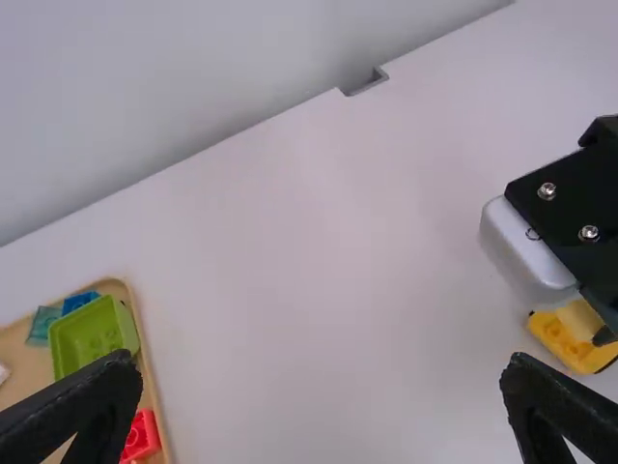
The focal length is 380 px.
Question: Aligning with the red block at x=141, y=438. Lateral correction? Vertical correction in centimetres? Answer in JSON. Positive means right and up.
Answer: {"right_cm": -14.1, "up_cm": -20.4}

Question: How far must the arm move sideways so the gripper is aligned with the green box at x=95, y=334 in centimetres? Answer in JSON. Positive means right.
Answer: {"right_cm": -20.9}

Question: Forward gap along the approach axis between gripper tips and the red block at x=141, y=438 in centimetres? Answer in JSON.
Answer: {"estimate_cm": 12.6}

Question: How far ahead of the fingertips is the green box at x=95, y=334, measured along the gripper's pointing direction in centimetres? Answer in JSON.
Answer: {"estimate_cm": 20.4}

